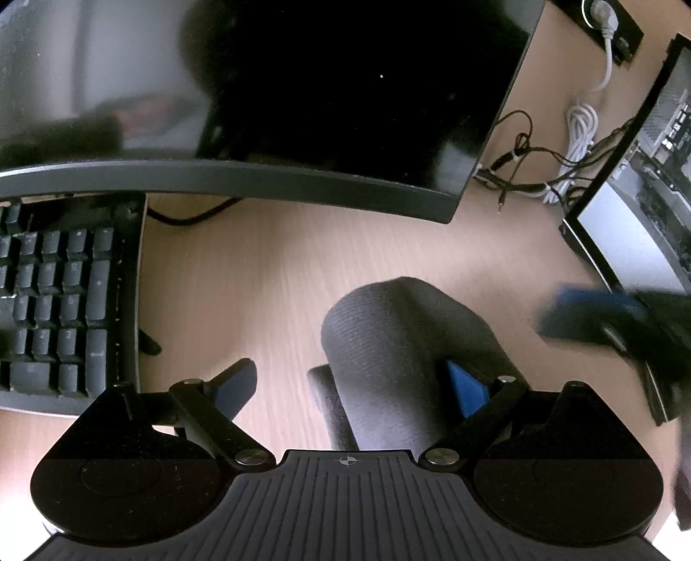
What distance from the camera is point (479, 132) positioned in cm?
13.7

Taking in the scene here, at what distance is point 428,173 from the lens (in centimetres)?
15.2

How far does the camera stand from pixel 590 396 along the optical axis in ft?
0.246

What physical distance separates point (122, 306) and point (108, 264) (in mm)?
24

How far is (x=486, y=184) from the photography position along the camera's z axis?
0.404 metres

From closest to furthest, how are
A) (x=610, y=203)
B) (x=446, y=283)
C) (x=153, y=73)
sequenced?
(x=153, y=73)
(x=446, y=283)
(x=610, y=203)

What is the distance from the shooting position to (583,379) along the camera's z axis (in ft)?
0.852

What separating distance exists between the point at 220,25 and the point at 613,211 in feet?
1.676

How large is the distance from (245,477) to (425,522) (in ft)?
0.116

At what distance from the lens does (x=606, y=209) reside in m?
0.355

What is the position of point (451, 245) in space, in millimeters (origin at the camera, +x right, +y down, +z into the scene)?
(108, -43, 316)

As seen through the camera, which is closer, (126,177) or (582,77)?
(126,177)

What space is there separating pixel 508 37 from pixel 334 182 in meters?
0.113

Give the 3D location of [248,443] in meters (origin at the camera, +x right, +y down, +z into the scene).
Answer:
(-0.023, 0.037, 0.068)

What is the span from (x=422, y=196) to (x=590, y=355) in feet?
0.974

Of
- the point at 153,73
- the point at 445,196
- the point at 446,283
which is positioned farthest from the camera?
the point at 446,283

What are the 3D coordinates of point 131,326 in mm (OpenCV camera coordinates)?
(-117, 22, 148)

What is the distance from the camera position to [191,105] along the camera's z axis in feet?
0.350

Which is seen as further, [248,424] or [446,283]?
[446,283]

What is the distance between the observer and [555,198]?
46.2 cm

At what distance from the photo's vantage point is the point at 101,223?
0.500 ft

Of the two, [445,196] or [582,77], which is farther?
[582,77]

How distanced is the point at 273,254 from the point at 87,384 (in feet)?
0.537
